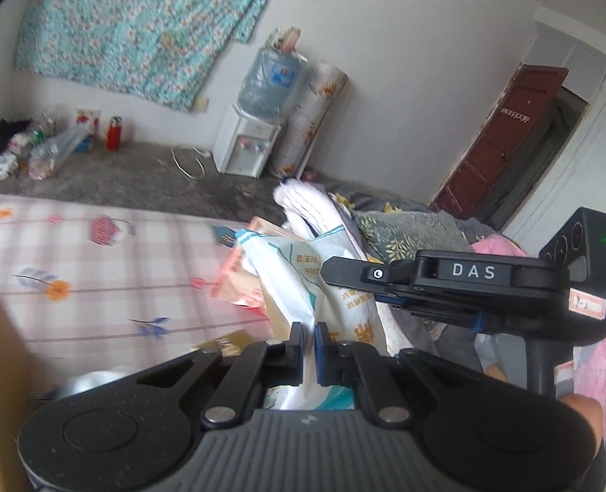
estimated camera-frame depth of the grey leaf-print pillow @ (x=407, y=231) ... 2 feet
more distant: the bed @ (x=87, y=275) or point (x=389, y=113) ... point (x=389, y=113)
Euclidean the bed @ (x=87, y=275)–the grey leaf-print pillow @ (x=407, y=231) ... 2 feet
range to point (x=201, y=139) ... 5 feet
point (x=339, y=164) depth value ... 7 feet
